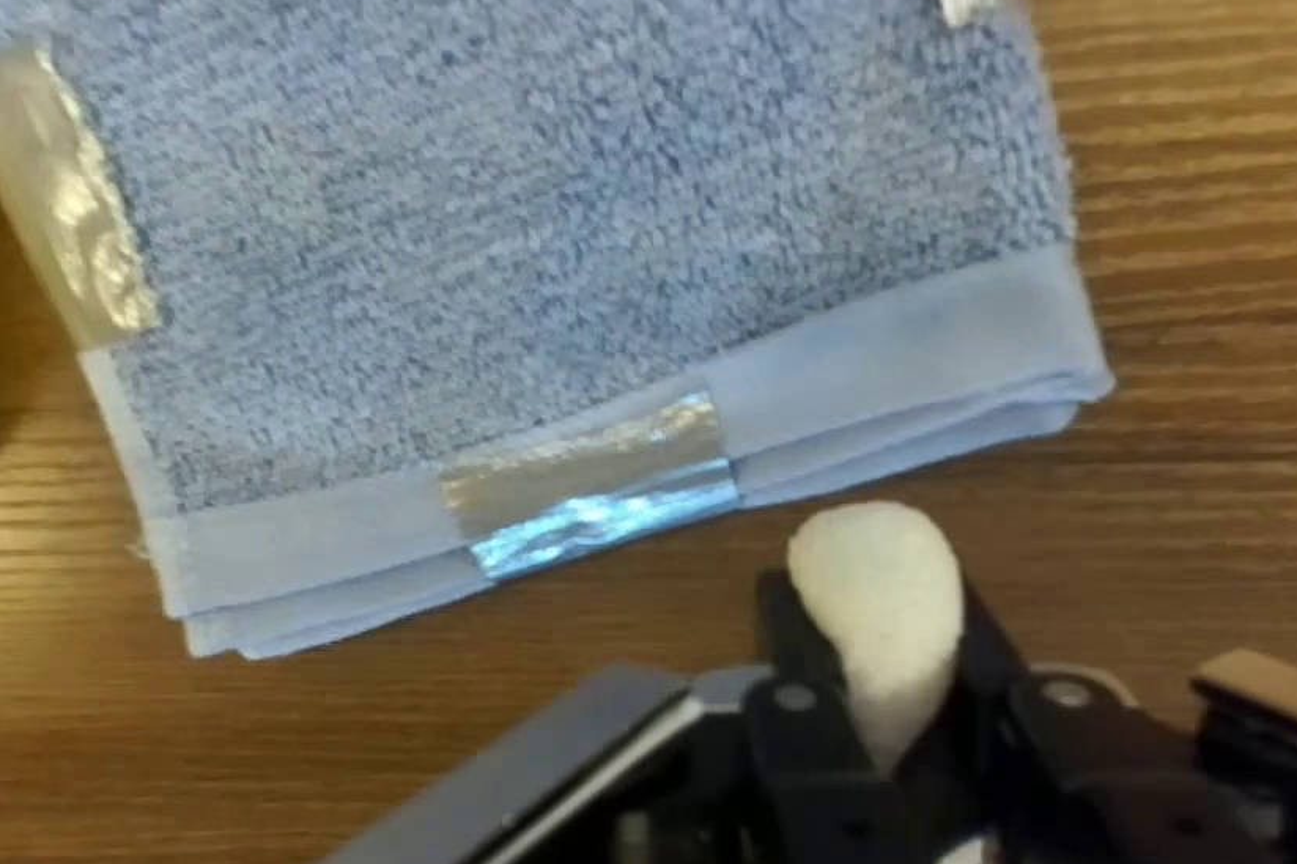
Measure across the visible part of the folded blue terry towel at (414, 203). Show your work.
True size ≈ 16.8 cm
Edges: (57, 307), (1030, 24)
Apparent size = √((1030 − 57)² + (307 − 24)²) = 1013 px
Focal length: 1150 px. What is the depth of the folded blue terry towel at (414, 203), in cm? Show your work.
Depth = focal length × true size ÷ apparent size = 1150 × 16.8 ÷ 1013 = 19.1 cm
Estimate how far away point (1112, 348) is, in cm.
20.6
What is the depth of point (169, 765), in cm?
24.9
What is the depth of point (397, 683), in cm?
23.9
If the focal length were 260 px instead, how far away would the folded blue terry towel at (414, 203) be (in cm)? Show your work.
Depth = focal length × true size ÷ apparent size = 260 × 16.8 ÷ 1013 = 4.3 cm
